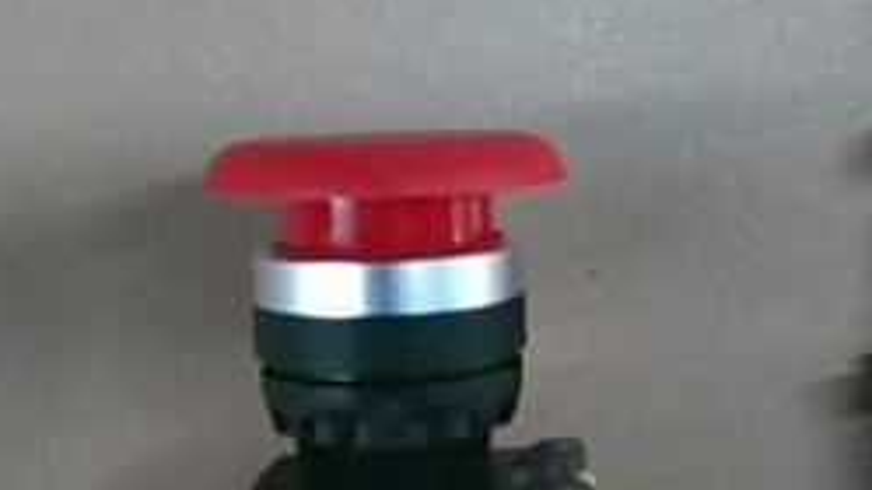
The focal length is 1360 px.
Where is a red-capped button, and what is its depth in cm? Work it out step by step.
Pixel: (393, 190)
Opposite edges: (382, 133), (385, 259)
Size in the image = √((385 - 382)² + (259 - 133)²) = 126 px
Actual size ≈ 1.3 cm
Depth = focal length × actual size / size in the image = 1360 × 1.3 / 126 = 14.0 cm
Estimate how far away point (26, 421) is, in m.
0.189
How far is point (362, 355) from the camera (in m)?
0.136
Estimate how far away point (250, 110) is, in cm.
19.0
